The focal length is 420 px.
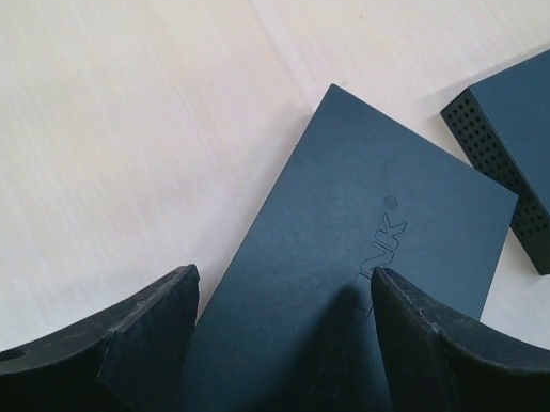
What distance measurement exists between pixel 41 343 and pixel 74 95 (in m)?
0.128

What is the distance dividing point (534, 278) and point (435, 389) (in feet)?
0.515

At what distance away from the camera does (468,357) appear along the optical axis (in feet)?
0.211

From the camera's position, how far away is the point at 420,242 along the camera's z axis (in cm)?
16.5

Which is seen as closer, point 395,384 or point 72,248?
point 395,384

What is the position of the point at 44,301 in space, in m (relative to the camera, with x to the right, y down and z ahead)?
(-0.085, 0.035, 0.157)

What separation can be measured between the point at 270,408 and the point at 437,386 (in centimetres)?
7.7

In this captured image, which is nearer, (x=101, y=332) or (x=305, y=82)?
(x=101, y=332)

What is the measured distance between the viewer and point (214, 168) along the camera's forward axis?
18.4cm

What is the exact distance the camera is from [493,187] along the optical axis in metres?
0.180

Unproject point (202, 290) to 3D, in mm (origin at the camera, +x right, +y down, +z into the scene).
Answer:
(-29, 34, 168)

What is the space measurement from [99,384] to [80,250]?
0.319ft

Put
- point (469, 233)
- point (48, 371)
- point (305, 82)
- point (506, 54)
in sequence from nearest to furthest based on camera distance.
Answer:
point (48, 371)
point (469, 233)
point (305, 82)
point (506, 54)

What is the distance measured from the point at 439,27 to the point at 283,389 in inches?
8.22

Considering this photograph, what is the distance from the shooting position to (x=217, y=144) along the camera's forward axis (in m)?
0.188

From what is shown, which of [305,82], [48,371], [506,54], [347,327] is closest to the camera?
[48,371]

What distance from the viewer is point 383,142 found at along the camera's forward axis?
0.176 meters

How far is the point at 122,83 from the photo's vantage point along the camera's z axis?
18.8cm

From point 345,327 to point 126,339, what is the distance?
8.5 cm

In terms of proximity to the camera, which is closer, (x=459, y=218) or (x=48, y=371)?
(x=48, y=371)

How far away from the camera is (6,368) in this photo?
0.203 feet

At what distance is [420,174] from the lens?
17.5 centimetres

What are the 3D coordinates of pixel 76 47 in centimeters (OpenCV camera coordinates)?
(-8.5, -6.8, 18.8)
